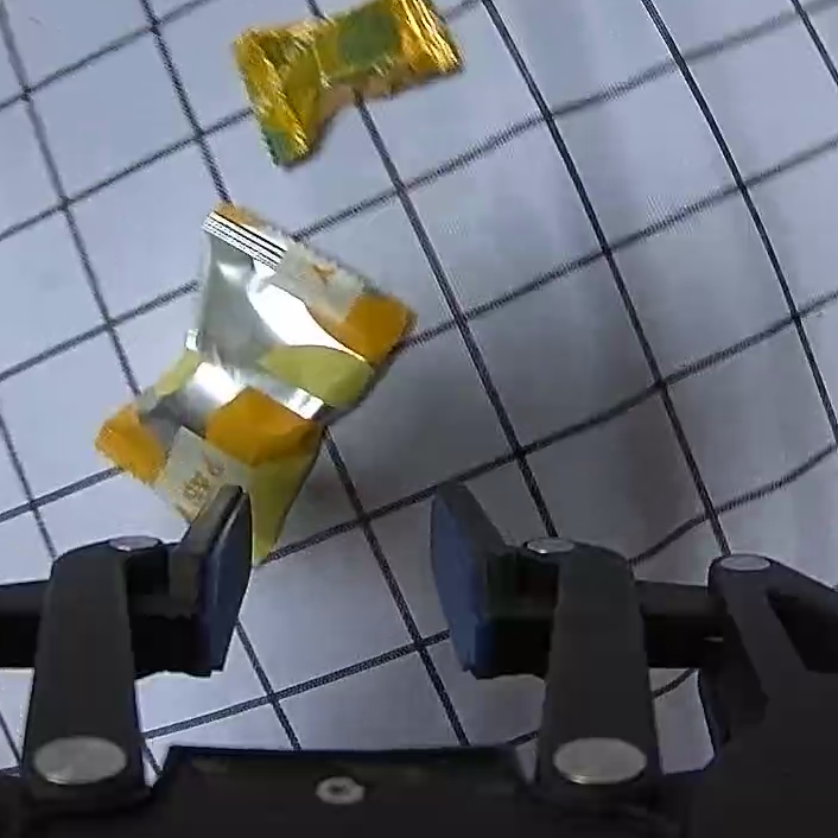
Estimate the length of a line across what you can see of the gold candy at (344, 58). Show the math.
Real size ≈ 5.1 cm
Endpoints: (252, 107), (436, 11)
Apparent size = √((436 − 252)² + (107 − 11)²) = 208 px
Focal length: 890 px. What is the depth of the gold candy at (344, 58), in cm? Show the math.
Distance = focal length × real size / apparent size = 890 × 5.1 / 208 = 21.8 cm
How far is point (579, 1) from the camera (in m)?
0.215
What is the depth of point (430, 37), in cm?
20.8
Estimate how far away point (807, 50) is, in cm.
20.7
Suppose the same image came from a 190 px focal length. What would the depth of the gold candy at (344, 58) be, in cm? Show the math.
Distance = focal length × real size / apparent size = 190 × 5.1 / 208 = 4.7 cm
